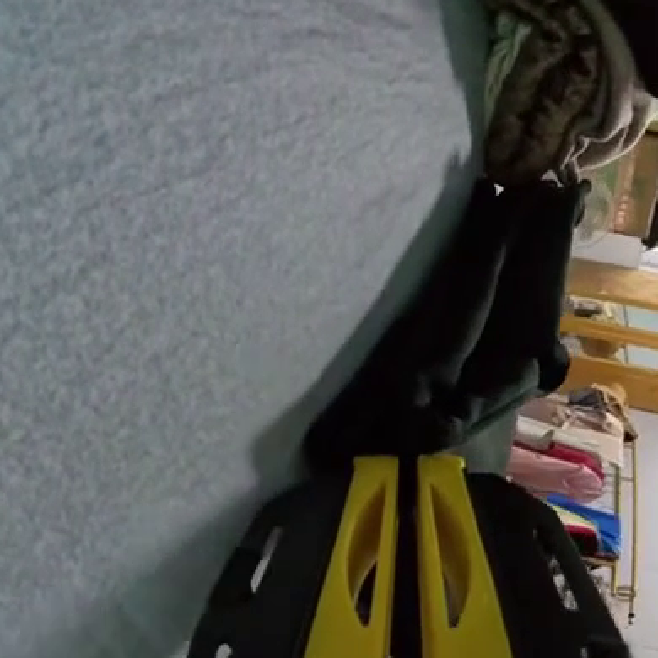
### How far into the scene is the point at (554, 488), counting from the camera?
2.37 meters

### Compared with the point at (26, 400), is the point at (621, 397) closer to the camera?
no

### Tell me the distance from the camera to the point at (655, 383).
3.04 meters

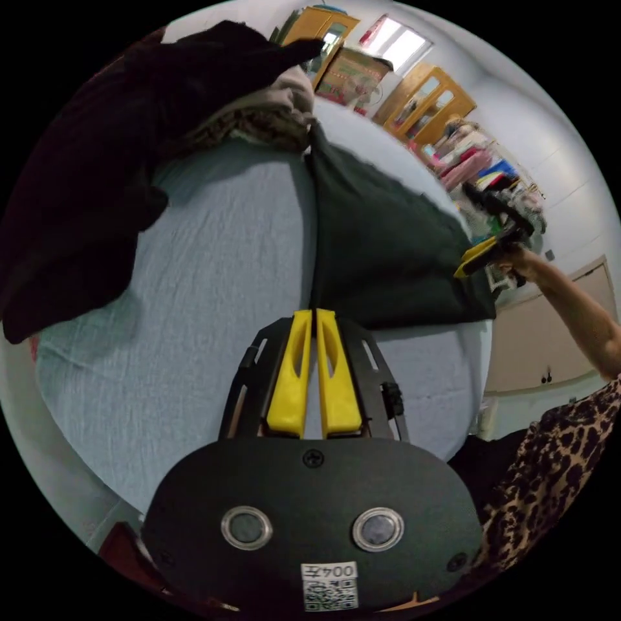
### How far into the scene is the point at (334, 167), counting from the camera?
0.26 meters

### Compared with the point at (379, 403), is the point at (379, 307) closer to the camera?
no

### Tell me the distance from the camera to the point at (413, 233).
0.29 meters

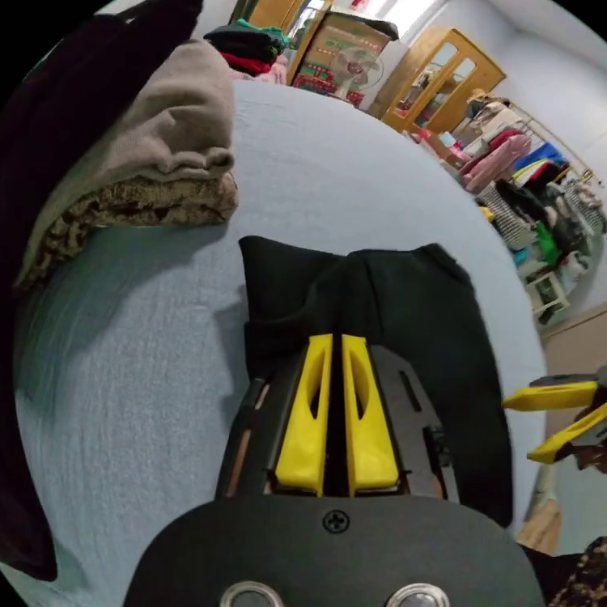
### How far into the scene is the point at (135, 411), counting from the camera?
0.13 meters

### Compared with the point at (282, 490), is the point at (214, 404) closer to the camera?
no

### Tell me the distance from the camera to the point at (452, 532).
0.03 meters

